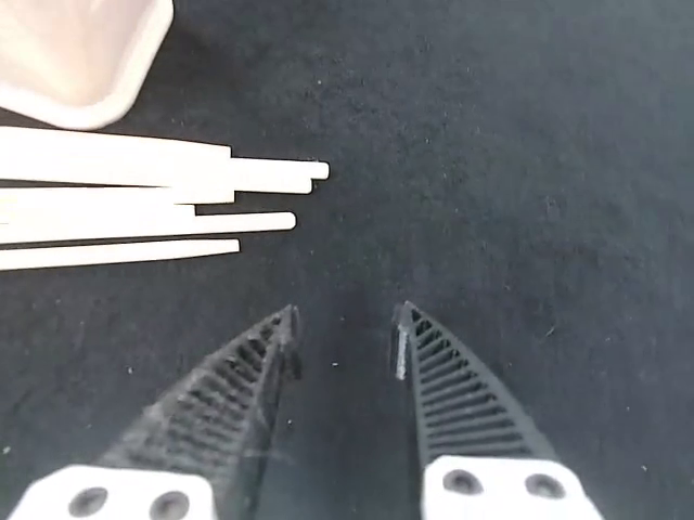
1. From this vantage point, how far off is the loose chopsticks at pixel <120, 172>? Round it.
17 centimeters
2. Depth reading at the spot at <590, 406>? Round it.
18 centimeters
3. Identify the one closer to the camera: the spot at <525, 436> or the spot at <335, 193>.
the spot at <525, 436>
4. What's the depth to the spot at <74, 31>? Round it.
14 centimeters
5. How far does the spot at <220, 239> lie from the point of view of this shot? Round it.
17 centimeters
6. I wonder if the spot at <233, 128> is further away from the camera than the spot at <477, 412>. Return a boolean.
true
